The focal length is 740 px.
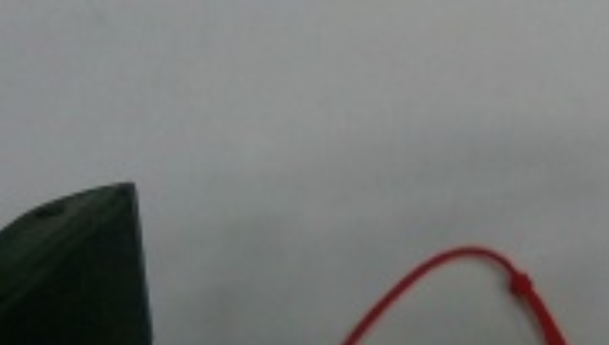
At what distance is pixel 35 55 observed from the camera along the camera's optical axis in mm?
182

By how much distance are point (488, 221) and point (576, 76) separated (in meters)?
0.042

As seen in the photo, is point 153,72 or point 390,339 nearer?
point 390,339

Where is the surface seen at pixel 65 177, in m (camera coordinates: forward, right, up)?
(0.164, -0.049, -0.001)

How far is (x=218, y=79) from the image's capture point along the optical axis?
172 mm

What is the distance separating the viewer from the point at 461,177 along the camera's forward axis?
0.151 metres

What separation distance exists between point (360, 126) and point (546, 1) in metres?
0.056

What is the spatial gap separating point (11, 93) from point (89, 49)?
1.9cm

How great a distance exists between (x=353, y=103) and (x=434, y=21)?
1.15 inches

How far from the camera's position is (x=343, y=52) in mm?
171

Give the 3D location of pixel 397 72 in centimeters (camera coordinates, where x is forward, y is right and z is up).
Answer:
(16.6, 2.2, 2.3)

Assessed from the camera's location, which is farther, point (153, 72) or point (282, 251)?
point (153, 72)

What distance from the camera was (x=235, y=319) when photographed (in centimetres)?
14.4

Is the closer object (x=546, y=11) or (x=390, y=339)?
(x=390, y=339)

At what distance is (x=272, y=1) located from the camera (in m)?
0.181

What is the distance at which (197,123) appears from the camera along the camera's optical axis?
16.7 centimetres

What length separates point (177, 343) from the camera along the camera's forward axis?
0.143m

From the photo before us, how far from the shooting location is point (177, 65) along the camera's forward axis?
0.175 m

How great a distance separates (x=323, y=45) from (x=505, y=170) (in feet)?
0.172

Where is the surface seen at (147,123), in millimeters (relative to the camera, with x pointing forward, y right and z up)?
(168, -33, 11)

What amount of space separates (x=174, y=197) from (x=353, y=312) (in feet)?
0.149
